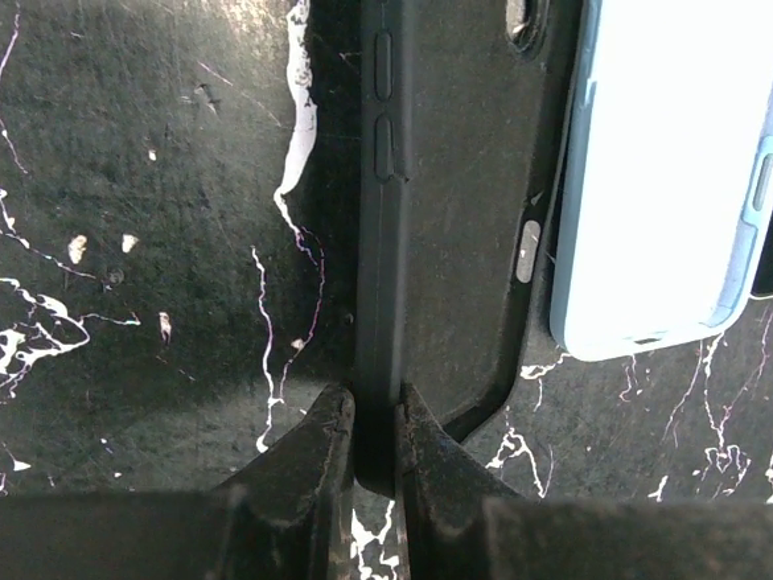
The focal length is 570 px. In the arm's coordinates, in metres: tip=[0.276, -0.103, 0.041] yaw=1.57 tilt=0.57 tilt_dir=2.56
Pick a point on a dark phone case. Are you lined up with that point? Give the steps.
Dark phone case: pixel (465, 118)
Where the gripper would land: (346, 348)
Gap right in the picture ≈ 0.031 m
Gap up in the picture ≈ 0.066 m
Picture right, in the arm's axes = (cos(yaw), sin(yaw)) = (cos(1.57), sin(1.57)) = (0.001, 1.000)
Picture up, in the arm's axes = (-sin(yaw), cos(yaw)) = (-1.000, 0.001)
Move = gap right × picture right + gap up × picture up = 0.031 × (0.001, 1.000) + 0.066 × (-1.000, 0.001) = (-0.066, 0.031) m
Target = tip + move = (0.276, -0.103) + (-0.066, 0.031) = (0.210, -0.072) m
Distance to move = √((-0.066)² + 0.031²) = 0.073 m
Lined up (within 0.02 m)? 0.073 ≥ 0.02, so no
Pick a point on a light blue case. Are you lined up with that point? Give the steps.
Light blue case: pixel (691, 75)
Where the gripper would land: (346, 348)
Gap right in the picture ≈ 0.105 m
Gap up in the picture ≈ 0.076 m
Picture right, in the arm's axes = (cos(yaw), sin(yaw)) = (cos(1.57), sin(1.57)) = (0.001, 1.000)
Picture up, in the arm's axes = (-sin(yaw), cos(yaw)) = (-1.000, 0.001)
Move = gap right × picture right + gap up × picture up = 0.105 × (0.001, 1.000) + 0.076 × (-1.000, 0.001) = (-0.076, 0.105) m
Target = tip + move = (0.276, -0.103) + (-0.076, 0.105) = (0.200, 0.002) m
Distance to move = √((-0.076)² + 0.105²) = 0.130 m
Lined up (within 0.02 m)? 0.130 ≥ 0.02, so no
